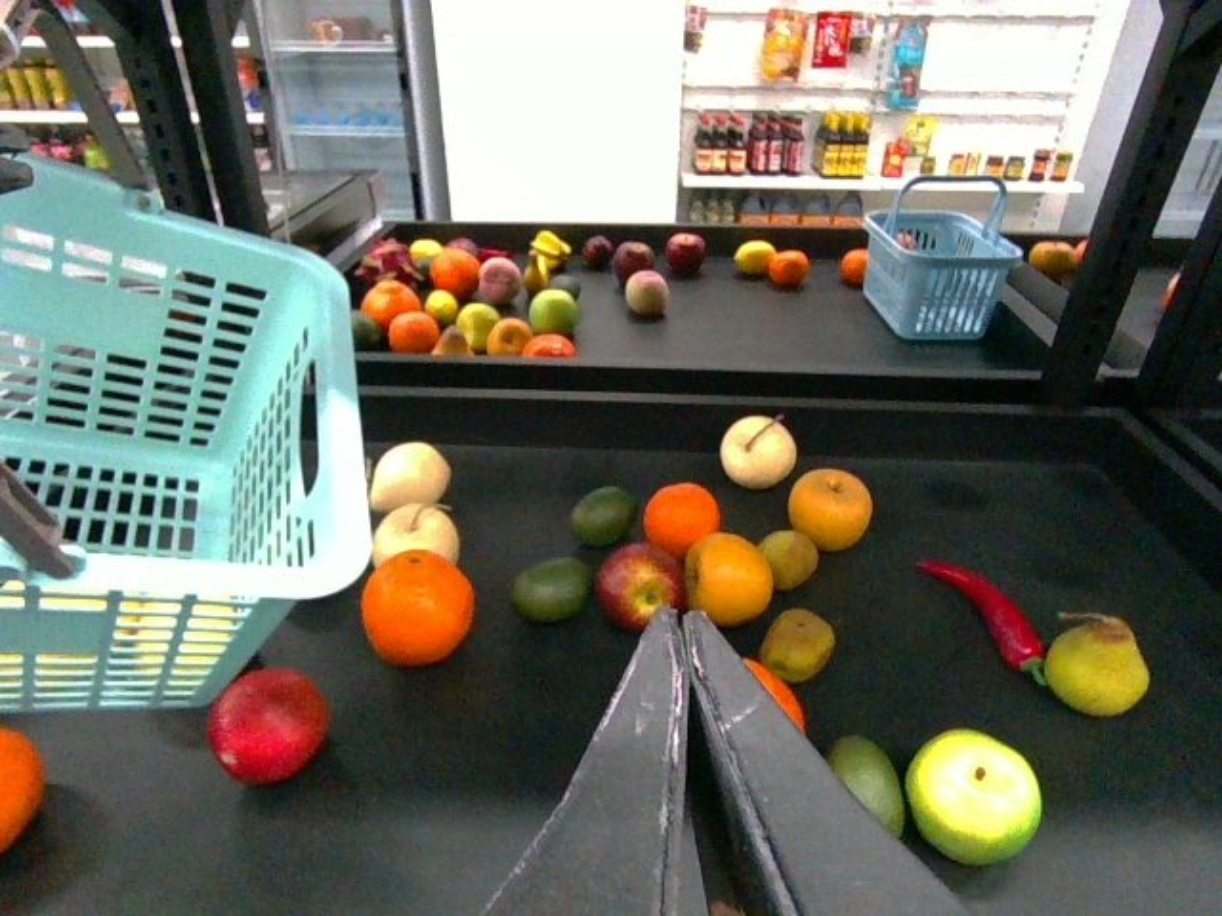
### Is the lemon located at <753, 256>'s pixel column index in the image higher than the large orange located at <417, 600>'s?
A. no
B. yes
B. yes

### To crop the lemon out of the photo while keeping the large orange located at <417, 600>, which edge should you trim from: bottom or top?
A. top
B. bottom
A. top

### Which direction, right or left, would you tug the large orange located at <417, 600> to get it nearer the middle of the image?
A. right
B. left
A. right

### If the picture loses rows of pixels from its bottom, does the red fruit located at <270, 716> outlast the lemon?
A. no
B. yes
A. no

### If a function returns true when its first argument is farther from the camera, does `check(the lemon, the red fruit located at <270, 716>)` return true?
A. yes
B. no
A. yes

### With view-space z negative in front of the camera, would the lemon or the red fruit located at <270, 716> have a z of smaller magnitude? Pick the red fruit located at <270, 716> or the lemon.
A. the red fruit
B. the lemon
A. the red fruit

